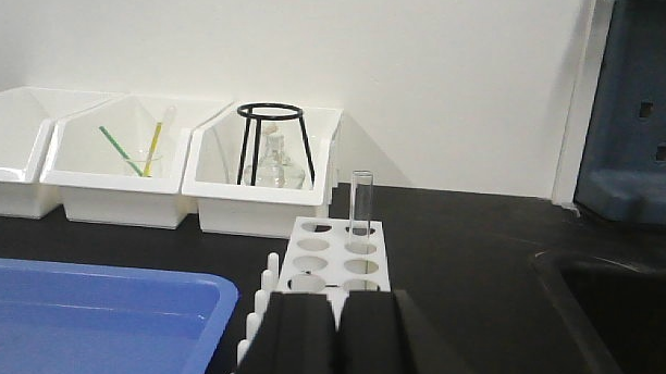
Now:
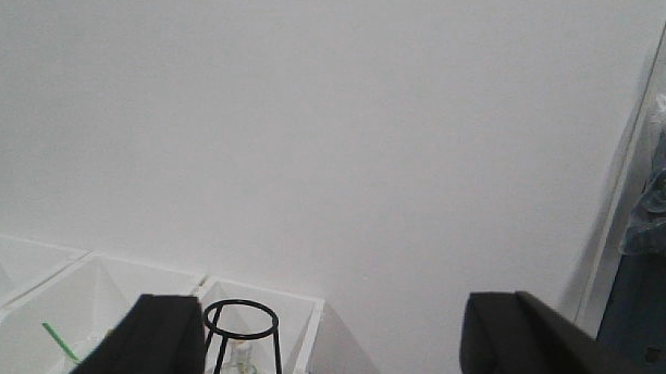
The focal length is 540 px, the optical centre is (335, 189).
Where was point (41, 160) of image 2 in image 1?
[69, 10]
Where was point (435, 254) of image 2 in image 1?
[439, 49]
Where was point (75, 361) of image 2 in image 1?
[133, 169]
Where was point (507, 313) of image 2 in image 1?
on the gripper
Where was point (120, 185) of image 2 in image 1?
[143, 24]
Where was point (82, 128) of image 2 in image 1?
out of view
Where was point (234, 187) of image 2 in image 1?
[246, 11]
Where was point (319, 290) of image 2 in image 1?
[336, 100]
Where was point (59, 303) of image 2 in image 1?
[109, 127]
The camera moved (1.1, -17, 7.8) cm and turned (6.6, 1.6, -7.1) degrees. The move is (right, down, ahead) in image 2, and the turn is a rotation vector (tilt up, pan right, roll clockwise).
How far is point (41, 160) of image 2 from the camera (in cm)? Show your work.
Match in image 1: (69, 10)
Lens distortion: small
Without the rotation = (69, 10) rotated by (-6.6, -1.6, 7.1) degrees = (80, 43)
Disparity in y = 43 − 160 = -117 px
Pixels from centre = 43 − 189 = -146 px
Depth = (focal length × move down − pixels from centre × move ahead) / disparity = (540 × (-17) − (-146) × 7.8) / (-117) = (-9180 − (-1138.8)) / (-117) = -8041.2 / (-117) = 68.7 cm
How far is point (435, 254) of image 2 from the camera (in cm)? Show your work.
Match in image 1: (439, 49)
Lens distortion: small
Without the rotation = (439, 49) rotated by (-6.6, -1.6, 7.1) degrees = (434, 127)
Disparity in y = 127 − 254 = -127 px
Pixels from centre = 127 − 189 = -62 px
Depth = (focal length × move down − pixels from centre × move ahead) / disparity = (540 × (-17) − (-62) × 7.8) / (-127) = (-9180 − (-483.6)) / (-127) = -8696.4 / (-127) = 68.5 cm
